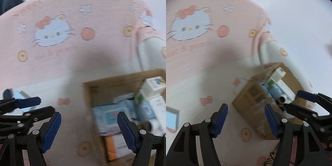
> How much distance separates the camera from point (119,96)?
0.296 m
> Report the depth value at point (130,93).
0.294 m
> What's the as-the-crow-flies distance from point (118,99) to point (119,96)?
0.010 m
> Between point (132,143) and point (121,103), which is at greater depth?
point (121,103)
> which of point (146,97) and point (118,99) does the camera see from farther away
point (118,99)
